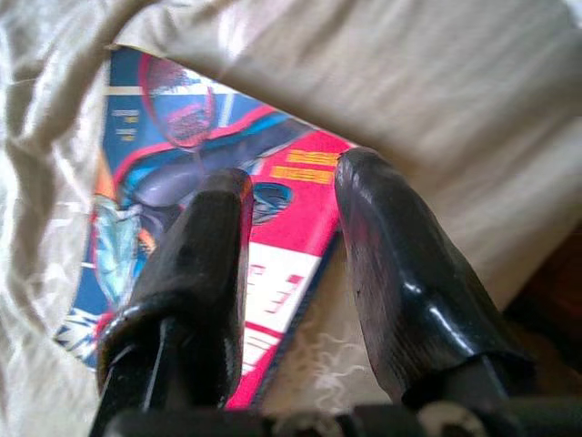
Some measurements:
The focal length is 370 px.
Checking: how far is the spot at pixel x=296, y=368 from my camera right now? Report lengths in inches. 7.4 in
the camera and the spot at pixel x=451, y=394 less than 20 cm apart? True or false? true
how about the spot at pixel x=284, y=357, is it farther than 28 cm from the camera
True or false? false
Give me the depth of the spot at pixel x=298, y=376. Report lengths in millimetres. 189 mm
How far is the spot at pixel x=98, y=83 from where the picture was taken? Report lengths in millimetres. 244 mm
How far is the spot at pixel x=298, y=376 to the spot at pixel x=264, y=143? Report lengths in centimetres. 12.2 cm
